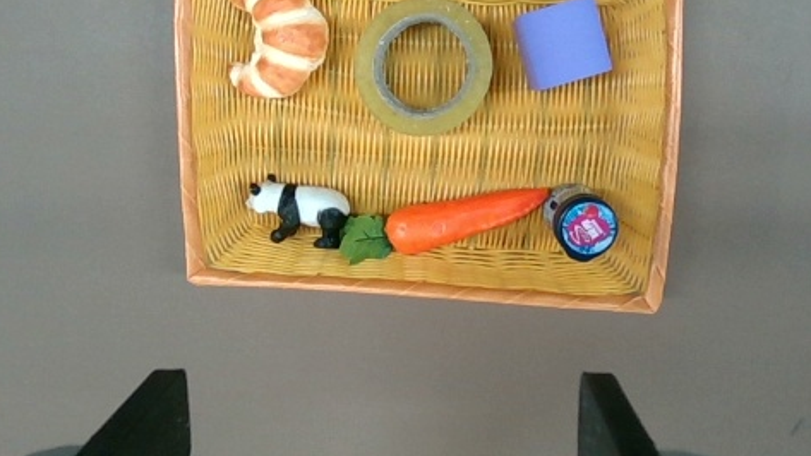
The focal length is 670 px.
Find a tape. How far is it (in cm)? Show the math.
Position in the image: (426, 9)
Opposite edges: (355, 65), (491, 65)
Apparent size = 491 - 355 = 136 px
Actual size ≈ 11.0 cm
Distance from the camera = focal length × actual size / apparent size = 670 × 11.0 / 136 = 54.2 cm
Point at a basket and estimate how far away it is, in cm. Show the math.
Position in the image: (600, 132)
Opposite edges: (178, 111), (678, 134)
Apparent size = √((678 - 178)² + (134 - 111)²) = 501 px
Actual size ≈ 39.9 cm
Distance from the camera = focal length × actual size / apparent size = 670 × 39.9 / 501 = 53.4 cm
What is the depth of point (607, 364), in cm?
61.3
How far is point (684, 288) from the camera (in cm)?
60.2
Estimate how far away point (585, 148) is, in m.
0.584
